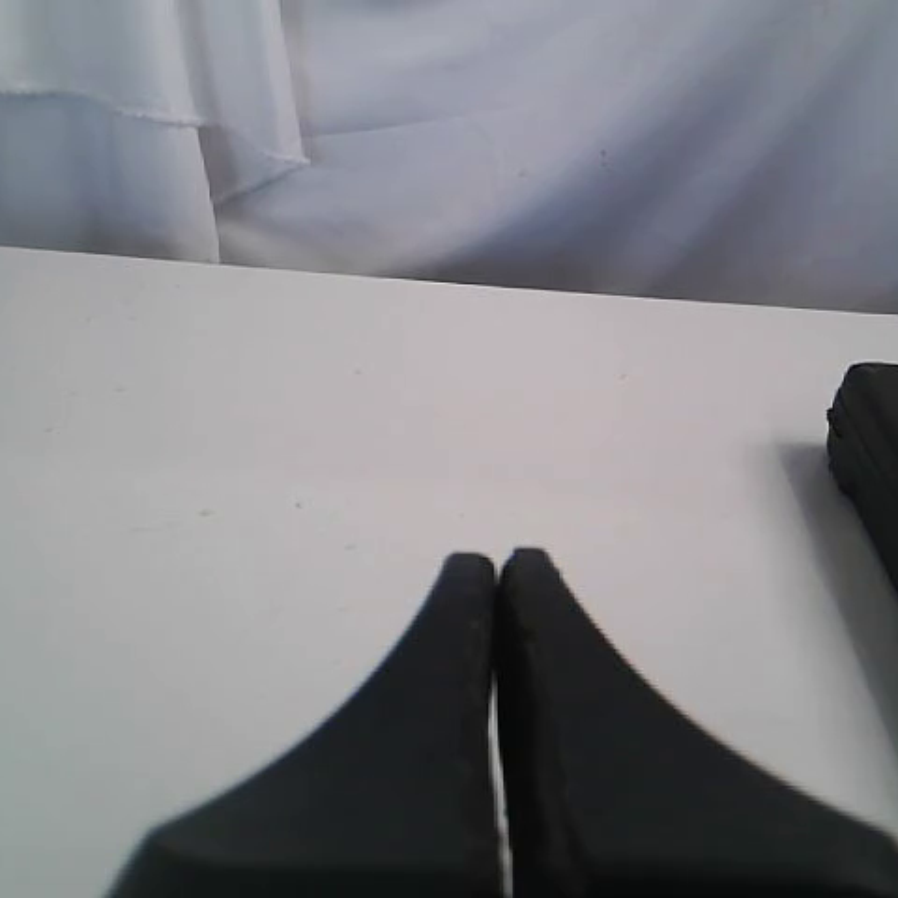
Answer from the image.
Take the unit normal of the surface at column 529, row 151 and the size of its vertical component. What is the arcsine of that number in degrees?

4

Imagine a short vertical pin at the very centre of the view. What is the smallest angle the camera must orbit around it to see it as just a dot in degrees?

56

